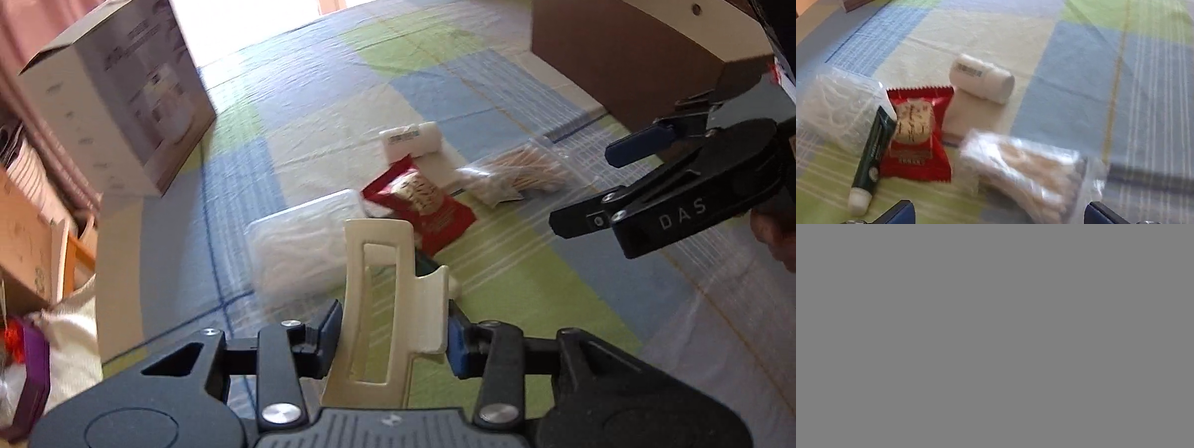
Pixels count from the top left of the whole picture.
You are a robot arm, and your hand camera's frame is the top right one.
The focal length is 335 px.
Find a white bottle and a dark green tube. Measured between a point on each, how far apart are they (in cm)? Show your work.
White bottle: pixel (982, 79), depth ~ 24.4 cm
Dark green tube: pixel (871, 161), depth ~ 21.8 cm
Difference across the image ~ 9.6 cm
Depth difference = 24.4 - 21.8 = 2.6 cm
Total distance = sqrt(difference across the image**2 + depth difference**2) = sqrt(9.6**2 + 2.6**2) = 9.9 cm
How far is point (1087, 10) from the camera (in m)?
0.338
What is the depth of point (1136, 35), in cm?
30.6
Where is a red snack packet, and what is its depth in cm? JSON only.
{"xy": [918, 138], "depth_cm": 21.6}
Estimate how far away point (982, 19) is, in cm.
33.8
